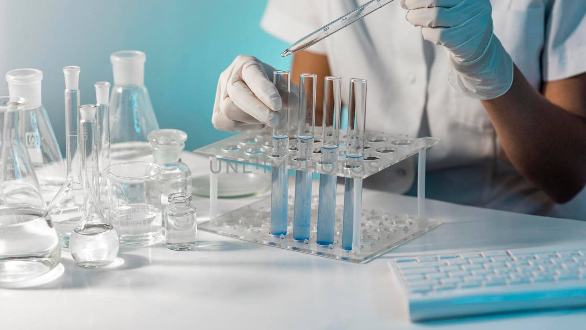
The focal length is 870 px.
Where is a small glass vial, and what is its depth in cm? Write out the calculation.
Position in the image: (170, 161)
Edge pixels: (164, 129), (175, 192)
Size in pixels = sqrt((175 - 164)**2 + (192 - 129)**2) = 64 px
Actual size ~ 6.4 cm
Depth = focal length * actual size / size in pixels = 870 * 6.4 / 64 = 87.0 cm
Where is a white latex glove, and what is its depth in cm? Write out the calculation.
Position in the image: (247, 96)
Edge pixels: (226, 129), (266, 64)
Size in pixels = sqrt((266 - 226)**2 + (129 - 64)**2) = 76 px
Actual size ~ 7.9 cm
Depth = focal length * actual size / size in pixels = 870 * 7.9 / 76 = 90.4 cm
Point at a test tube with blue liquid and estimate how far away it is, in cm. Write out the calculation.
Position in the image: (354, 164)
Edge pixels: (350, 249), (358, 79)
Size in pixels = sqrt((358 - 350)**2 + (249 - 79)**2) = 170 px
Actual size ~ 15.2 cm
Depth = focal length * actual size / size in pixels = 870 * 15.2 / 170 = 77.8 cm
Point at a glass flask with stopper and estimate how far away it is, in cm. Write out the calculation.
Position in the image: (71, 185)
Edge pixels: (66, 247), (73, 66)
Size in pixels = sqrt((73 - 66)**2 + (247 - 66)**2) = 181 px
Actual size ~ 16.4 cm
Depth = focal length * actual size / size in pixels = 870 * 16.4 / 181 = 78.8 cm
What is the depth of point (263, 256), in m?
0.78
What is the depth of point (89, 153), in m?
0.75
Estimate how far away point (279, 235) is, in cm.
81.5
